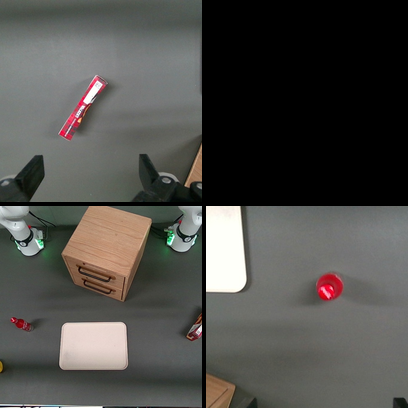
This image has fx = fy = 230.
Q1. Of the bottle at [330, 287] and pixel [368, 242], which one is farther from the camera?
A1. pixel [368, 242]

Q2. In this picture, how far from the camera is pixel [297, 397] in inches?
A2. 24.6 inches

Q3. In this picture, how far from the camera is pixel [279, 220] in inches?
A3. 21.2 inches

Q4. depth from camera for pixel [305, 378]
Measure in inches.
A4. 24.0 inches

Q5. What's the distance between the bottle at [330, 287] and pixel [310, 263] in inches?
A5. 6.0 inches

Q6. I need the actual distance from pixel [297, 397] to pixel [406, 319], not the on-screen one. Measure in inches.
A6. 14.1 inches

